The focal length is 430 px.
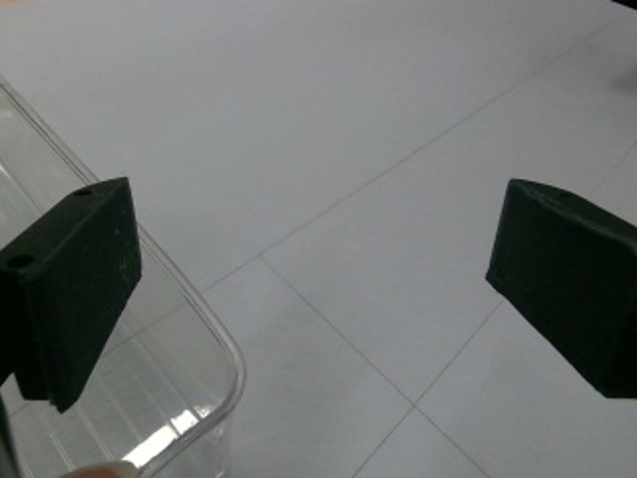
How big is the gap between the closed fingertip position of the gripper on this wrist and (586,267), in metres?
0.058

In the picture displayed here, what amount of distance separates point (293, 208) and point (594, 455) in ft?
0.524

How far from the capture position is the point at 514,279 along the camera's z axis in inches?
3.67

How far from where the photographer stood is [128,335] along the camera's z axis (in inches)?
6.29

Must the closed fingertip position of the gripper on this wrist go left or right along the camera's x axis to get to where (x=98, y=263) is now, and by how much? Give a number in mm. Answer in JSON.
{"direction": "left", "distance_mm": 39}

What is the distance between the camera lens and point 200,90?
271 millimetres

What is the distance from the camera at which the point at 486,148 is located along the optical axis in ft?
0.942

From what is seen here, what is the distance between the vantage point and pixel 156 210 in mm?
202

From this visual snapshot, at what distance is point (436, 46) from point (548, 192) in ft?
1.055

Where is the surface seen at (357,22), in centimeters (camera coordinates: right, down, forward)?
(3.3, -18.6, 37.4)

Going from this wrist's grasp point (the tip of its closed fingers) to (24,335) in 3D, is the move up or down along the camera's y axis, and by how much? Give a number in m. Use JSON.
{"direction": "down", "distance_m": 0.020}

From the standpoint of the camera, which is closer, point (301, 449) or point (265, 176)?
point (301, 449)

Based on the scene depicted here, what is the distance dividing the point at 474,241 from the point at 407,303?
0.060 meters

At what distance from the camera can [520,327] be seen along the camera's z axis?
20.0 cm

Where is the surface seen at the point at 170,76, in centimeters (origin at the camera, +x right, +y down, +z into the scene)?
(-9.7, -10.6, 27.5)

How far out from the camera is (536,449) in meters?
0.165

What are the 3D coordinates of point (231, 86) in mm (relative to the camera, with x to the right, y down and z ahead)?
(-57, -100, 279)

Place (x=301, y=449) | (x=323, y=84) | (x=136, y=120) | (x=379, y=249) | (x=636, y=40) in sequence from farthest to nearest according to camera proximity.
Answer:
1. (x=636, y=40)
2. (x=323, y=84)
3. (x=136, y=120)
4. (x=379, y=249)
5. (x=301, y=449)

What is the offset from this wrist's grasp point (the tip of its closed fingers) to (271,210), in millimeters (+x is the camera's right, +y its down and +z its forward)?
(-21, -10, 108)

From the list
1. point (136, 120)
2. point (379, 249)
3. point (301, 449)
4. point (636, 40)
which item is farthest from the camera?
point (636, 40)

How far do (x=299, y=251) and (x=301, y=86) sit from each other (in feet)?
0.467

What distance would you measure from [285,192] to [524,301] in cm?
15.3

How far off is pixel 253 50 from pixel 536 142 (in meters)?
0.208

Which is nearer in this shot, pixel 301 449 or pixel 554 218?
pixel 554 218

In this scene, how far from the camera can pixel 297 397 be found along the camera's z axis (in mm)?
158

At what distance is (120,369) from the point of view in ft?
0.493

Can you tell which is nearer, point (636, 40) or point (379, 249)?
point (379, 249)
